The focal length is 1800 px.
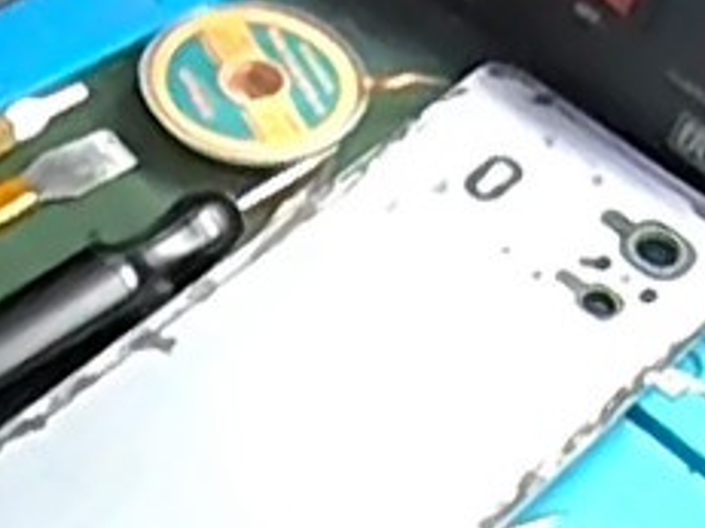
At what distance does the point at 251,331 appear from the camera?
333 mm

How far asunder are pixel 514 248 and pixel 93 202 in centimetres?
8.3

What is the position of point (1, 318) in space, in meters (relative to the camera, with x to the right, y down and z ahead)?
(-0.064, 0.010, 0.322)

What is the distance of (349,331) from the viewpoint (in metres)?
0.336

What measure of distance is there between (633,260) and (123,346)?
10.2 cm

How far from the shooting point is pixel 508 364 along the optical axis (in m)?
0.336

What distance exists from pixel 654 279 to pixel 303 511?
8.9 centimetres

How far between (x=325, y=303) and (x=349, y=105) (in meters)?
0.049

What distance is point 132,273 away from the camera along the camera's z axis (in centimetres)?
33.3

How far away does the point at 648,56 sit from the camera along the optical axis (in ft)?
1.196

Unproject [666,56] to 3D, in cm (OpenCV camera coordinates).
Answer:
(6.1, -4.0, 36.1)

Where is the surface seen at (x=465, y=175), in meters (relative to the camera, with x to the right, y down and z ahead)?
(0.022, -0.018, 0.364)

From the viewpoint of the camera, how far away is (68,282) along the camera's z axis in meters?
0.329

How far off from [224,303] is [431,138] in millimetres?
61

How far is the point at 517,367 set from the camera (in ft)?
1.104

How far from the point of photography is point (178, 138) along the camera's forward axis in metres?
0.359

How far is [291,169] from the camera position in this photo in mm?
358
